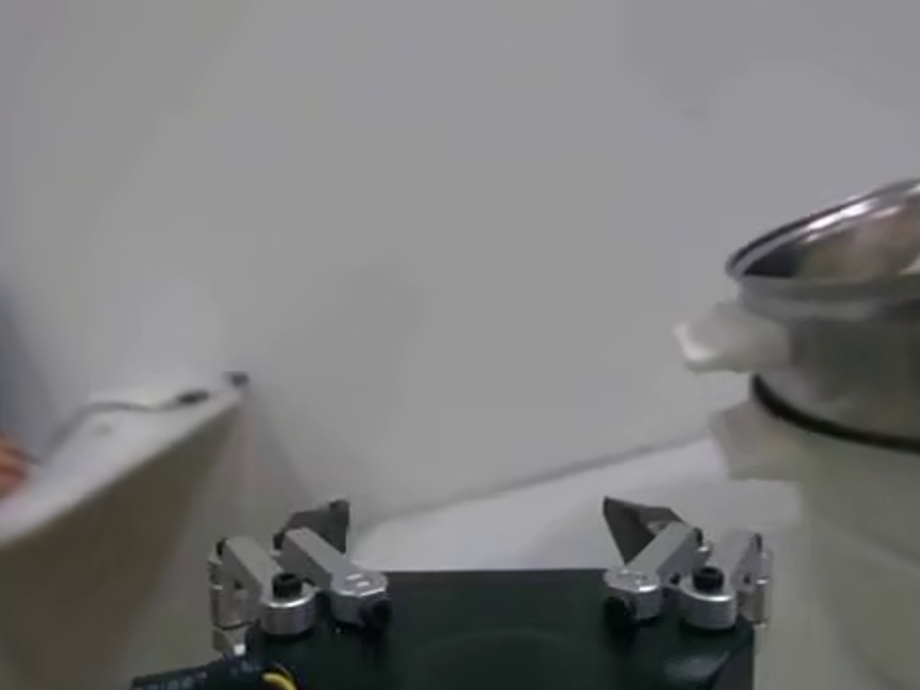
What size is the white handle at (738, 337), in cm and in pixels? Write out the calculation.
Real size ≈ 5.5 cm
Opposite edges: (677, 337), (787, 337)
Apparent size = 787 - 677 = 110 px
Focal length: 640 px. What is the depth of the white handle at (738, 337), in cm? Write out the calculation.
Depth = focal length · real size / apparent size = 640 · 5.5 / 110 = 32.0 cm
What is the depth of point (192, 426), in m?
0.638
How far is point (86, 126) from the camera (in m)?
0.697
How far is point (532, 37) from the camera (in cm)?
60.3
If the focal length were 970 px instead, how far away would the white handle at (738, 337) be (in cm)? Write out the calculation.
Depth = focal length · real size / apparent size = 970 · 5.5 / 110 = 48.5 cm
